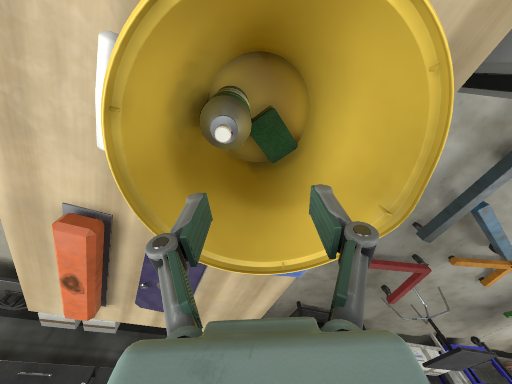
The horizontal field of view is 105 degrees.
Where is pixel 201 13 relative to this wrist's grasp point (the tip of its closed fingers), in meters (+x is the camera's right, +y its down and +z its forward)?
(-0.042, -0.142, 0.007)

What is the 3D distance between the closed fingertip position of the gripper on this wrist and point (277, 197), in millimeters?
212

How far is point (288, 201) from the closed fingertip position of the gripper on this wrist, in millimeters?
201

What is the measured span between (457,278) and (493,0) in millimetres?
3255

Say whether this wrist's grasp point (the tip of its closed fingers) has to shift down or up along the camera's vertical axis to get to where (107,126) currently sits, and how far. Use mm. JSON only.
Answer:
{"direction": "up", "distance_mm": 61}

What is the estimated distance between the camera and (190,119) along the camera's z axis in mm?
301

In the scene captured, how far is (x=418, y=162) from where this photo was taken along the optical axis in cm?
18.4

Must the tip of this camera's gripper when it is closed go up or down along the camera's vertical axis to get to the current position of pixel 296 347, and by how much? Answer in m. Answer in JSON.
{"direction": "down", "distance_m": 0.024}

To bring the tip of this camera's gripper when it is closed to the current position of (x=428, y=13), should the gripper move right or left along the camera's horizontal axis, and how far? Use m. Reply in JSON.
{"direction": "right", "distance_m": 0.103}

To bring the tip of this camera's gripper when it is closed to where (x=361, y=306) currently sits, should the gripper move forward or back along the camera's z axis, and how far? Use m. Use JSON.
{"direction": "back", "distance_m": 0.063}

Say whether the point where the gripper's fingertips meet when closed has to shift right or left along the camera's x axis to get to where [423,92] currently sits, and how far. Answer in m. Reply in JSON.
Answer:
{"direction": "right", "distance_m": 0.131}

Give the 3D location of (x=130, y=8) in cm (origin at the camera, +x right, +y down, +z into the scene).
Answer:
(-19.1, -28.0, 29.9)

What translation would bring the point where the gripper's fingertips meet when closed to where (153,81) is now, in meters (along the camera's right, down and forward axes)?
(-0.090, -0.107, 0.033)

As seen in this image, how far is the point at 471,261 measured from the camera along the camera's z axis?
2.103m

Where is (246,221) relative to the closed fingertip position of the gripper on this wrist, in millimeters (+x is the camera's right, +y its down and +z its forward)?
(-17, 33, 164)

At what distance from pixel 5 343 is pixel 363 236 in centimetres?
320.8

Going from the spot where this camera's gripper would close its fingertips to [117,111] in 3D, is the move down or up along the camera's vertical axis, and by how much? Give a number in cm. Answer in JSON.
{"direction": "up", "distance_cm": 7.1}

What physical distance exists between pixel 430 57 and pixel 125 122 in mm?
230

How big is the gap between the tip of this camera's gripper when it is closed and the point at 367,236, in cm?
6.7

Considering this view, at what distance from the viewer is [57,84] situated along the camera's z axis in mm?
346
